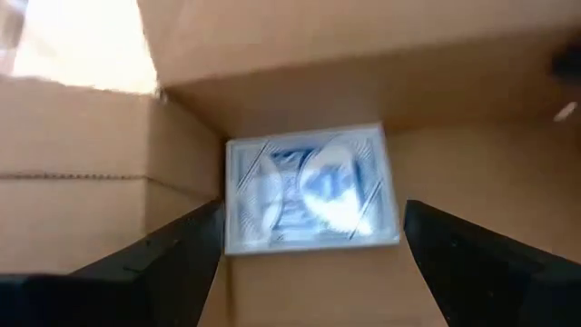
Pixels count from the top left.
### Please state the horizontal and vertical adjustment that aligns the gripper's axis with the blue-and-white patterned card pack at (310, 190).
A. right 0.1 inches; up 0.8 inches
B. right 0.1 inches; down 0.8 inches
B

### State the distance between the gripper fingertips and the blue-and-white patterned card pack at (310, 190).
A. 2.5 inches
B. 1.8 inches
A

